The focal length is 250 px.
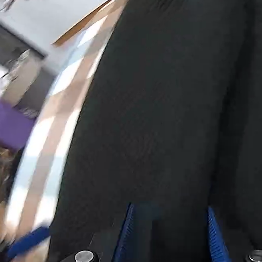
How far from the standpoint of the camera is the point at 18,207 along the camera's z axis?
0.378 metres

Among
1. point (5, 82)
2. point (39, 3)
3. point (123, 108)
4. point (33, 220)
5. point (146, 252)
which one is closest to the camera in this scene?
point (146, 252)

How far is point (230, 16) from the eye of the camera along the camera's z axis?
0.181 meters

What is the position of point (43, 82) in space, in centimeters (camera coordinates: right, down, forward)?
(-60.8, -33.9, 160.9)

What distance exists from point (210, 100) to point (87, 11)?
8.917 feet

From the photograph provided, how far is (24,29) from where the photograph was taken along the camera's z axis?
270.4 centimetres

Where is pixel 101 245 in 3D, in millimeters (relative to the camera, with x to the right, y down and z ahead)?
(-13, 45, 89)

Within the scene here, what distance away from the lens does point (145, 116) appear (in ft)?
0.624

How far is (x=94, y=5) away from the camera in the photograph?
2.392 meters

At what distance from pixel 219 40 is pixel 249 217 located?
0.438 feet

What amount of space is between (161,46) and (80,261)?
195 millimetres

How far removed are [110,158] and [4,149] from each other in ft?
5.599

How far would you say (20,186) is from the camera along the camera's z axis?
0.408m

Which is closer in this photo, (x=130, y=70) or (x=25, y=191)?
(x=130, y=70)

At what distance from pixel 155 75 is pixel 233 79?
0.069 meters

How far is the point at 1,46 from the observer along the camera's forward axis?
8.133 ft

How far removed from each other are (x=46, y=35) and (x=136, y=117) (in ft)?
10.191

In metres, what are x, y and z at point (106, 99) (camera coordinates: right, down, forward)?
(-0.022, -0.028, 0.220)

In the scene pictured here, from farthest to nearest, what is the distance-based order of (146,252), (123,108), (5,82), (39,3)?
(39,3)
(5,82)
(123,108)
(146,252)

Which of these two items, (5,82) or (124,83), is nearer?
(124,83)

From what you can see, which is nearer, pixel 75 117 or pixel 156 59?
pixel 156 59

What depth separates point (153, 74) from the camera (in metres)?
0.208

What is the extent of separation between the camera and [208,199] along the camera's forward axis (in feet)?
0.415
